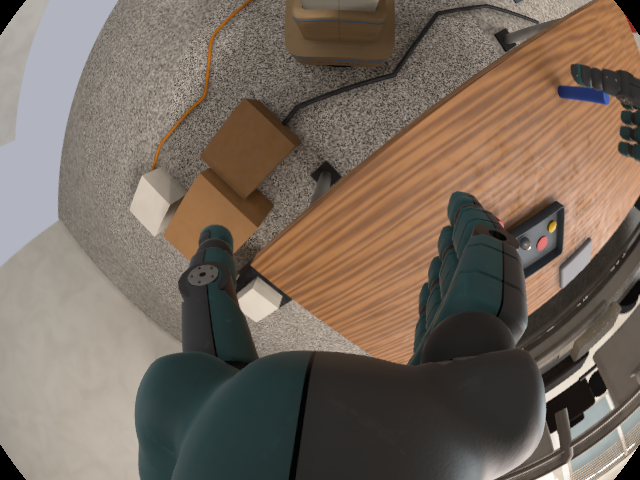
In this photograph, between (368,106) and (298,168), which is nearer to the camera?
(368,106)

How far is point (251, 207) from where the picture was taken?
3.894 feet

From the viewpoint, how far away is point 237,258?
1.646 meters

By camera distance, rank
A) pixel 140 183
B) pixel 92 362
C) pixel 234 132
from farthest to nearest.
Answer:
pixel 92 362 → pixel 140 183 → pixel 234 132

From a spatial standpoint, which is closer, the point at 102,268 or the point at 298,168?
the point at 298,168

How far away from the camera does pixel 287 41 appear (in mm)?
759

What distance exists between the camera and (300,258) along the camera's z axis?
0.507 meters

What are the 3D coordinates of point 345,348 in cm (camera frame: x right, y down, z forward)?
(25.5, 108.7, 210.8)

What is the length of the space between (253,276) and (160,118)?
1.284 meters

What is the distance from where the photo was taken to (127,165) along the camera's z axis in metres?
1.310

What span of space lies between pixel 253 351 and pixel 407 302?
54.2 cm

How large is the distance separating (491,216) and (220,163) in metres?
1.206

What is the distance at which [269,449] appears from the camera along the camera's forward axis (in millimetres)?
18

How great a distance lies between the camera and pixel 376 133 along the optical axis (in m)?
1.131

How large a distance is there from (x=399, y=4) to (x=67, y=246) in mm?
4163

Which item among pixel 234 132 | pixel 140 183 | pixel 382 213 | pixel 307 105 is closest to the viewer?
pixel 382 213

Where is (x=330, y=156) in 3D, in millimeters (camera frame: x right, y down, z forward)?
(59, -468, 1223)

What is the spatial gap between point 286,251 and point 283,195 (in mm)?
926

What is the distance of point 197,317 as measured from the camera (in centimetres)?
8.8

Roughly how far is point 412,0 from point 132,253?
302.3 centimetres

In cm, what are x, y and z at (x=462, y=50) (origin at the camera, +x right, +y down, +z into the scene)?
(80.7, -107.3, 79.4)

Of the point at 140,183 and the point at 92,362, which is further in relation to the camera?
the point at 92,362

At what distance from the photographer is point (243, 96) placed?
3.515 ft
